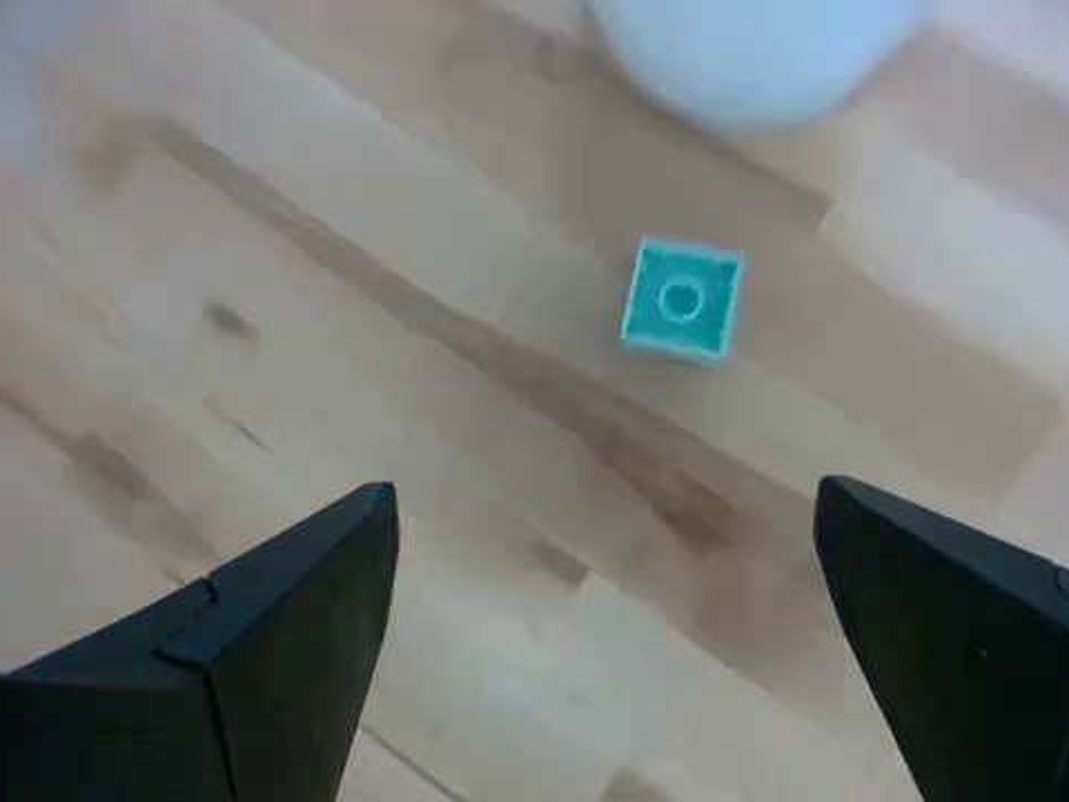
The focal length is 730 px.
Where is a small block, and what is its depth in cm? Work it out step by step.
Location: (687, 299)
Edge pixels: (671, 355), (693, 243)
Span in the image = √((693 − 671)² + (355 − 243)²) = 114 px
Physical span ≈ 3.5 cm
Distance = focal length × physical span / span in the image = 730 × 3.5 / 114 = 22.4 cm
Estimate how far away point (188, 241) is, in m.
0.26
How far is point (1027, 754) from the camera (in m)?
0.07
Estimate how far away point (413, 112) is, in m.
0.26
